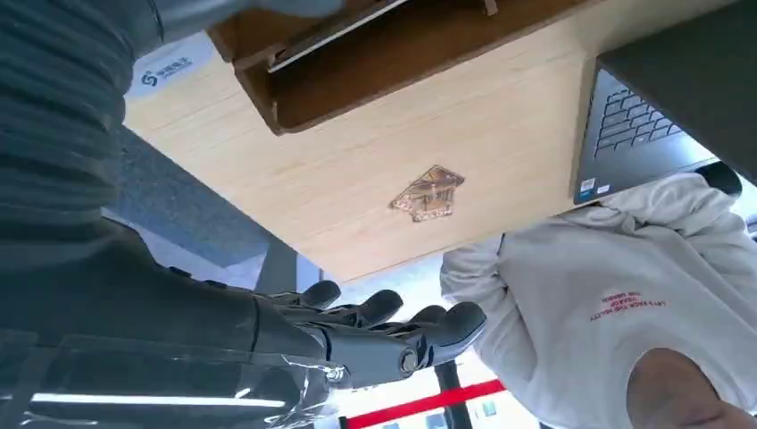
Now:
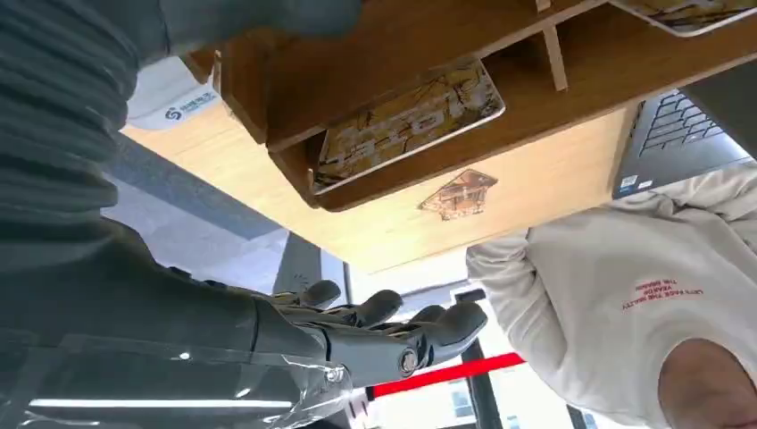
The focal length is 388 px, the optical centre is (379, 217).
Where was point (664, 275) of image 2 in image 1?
[629, 288]
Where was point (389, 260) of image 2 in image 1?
[362, 266]
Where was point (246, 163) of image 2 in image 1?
[222, 145]
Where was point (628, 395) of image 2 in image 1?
[598, 407]
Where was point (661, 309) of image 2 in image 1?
[627, 321]
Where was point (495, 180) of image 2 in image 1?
[463, 179]
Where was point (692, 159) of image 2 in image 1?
[643, 163]
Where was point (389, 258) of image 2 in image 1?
[362, 264]
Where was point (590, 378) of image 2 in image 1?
[561, 391]
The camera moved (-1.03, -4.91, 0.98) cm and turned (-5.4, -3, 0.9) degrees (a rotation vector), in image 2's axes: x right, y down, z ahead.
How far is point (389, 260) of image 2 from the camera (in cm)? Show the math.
Match in image 1: (362, 266)
Lens distortion: small
With the camera's turn undone = (362, 266) rotated by (5.4, 3, -0.9) degrees = (383, 229)
Disparity in y = 229 - 260 = -31 px
Pixels from centre = 229 - 217 = 12 px
Depth = (focal length * move down - pixels from centre * move ahead) / disparity = (388 * (-4.91) - 12 * 0.98) / (-31) = (-1905.08 - 11.76) / (-31) = -1916.84 / (-31) = 61.8 cm
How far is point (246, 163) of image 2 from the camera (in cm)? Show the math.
Match in image 1: (222, 145)
Lens distortion: small
With the camera's turn undone = (222, 145) rotated by (5.4, 3, -0.9) degrees = (241, 111)
Disparity in y = 111 - 163 = -52 px
Pixels from centre = 111 - 217 = -106 px
Depth = (focal length * move down - pixels from centre * move ahead) / disparity = (388 * (-4.91) - (-106) * 0.98) / (-52) = (-1905.08 - (-103.88)) / (-52) = -1801.2 / (-52) = 34.6 cm
